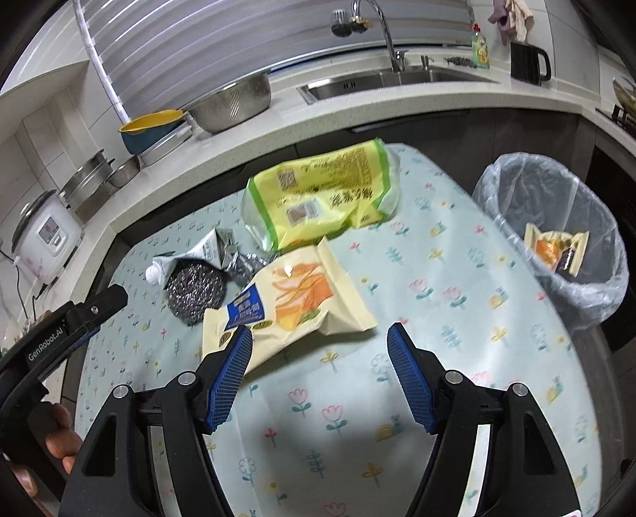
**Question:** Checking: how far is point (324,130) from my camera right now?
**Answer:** 16.2 in

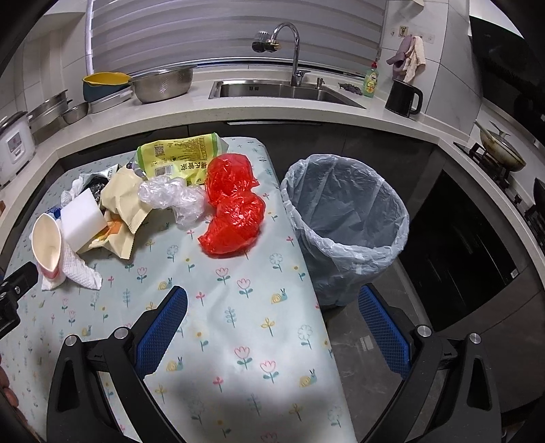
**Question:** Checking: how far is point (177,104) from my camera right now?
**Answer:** 20.4 in

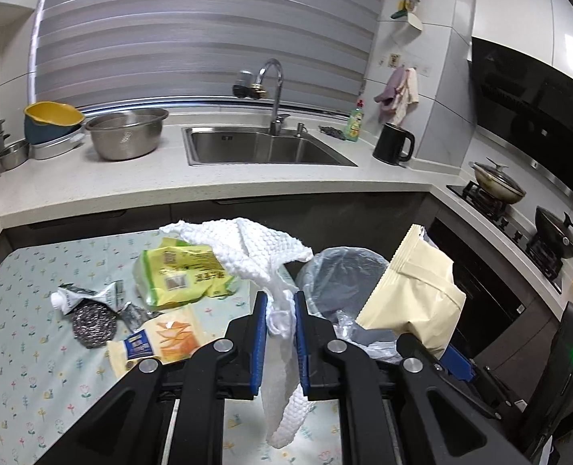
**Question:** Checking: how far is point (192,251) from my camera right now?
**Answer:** 13.4 in

